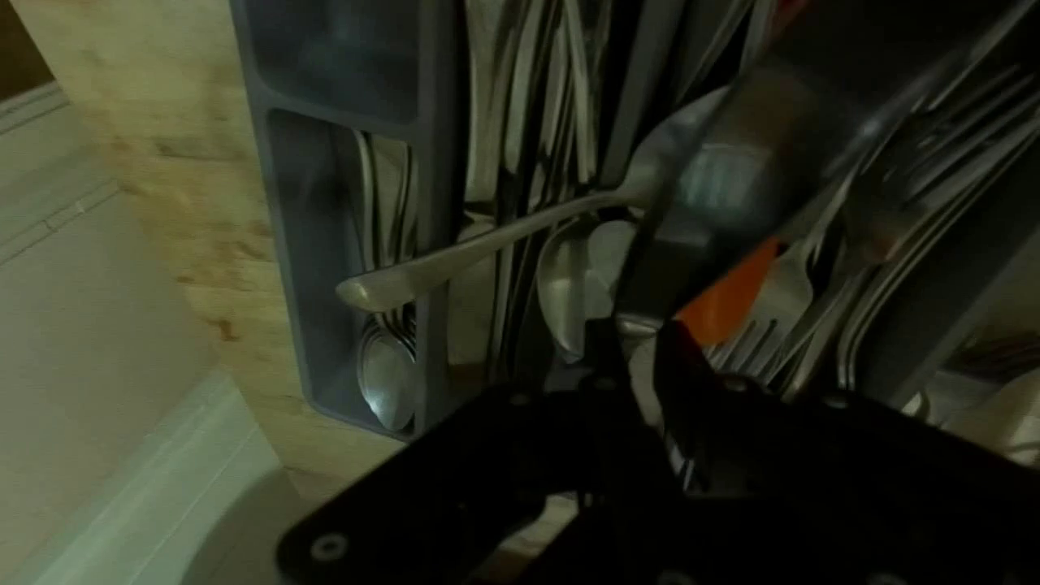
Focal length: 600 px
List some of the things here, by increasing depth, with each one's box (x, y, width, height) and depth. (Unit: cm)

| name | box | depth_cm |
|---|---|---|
| orange plastic utensil | [676, 237, 103, 110] | 20.6 |
| gray cutlery tray | [231, 0, 236, 440] | 22.0 |

